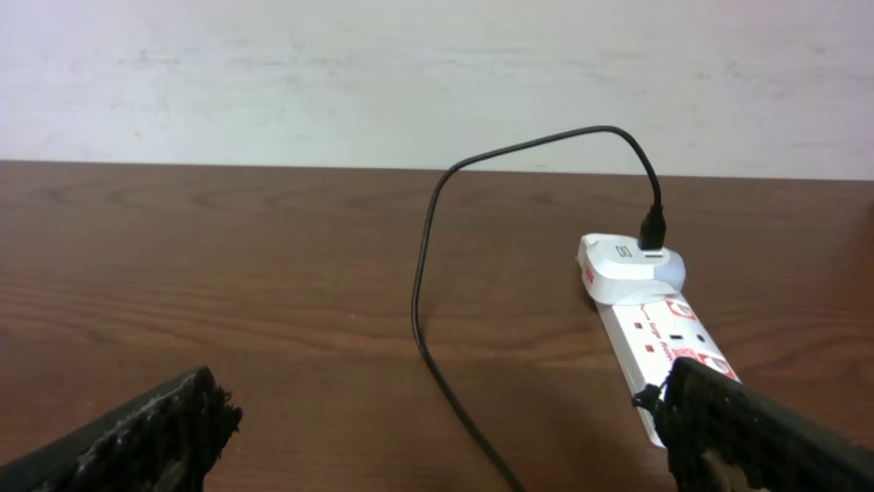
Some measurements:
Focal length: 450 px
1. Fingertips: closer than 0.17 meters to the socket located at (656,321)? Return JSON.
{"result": false}
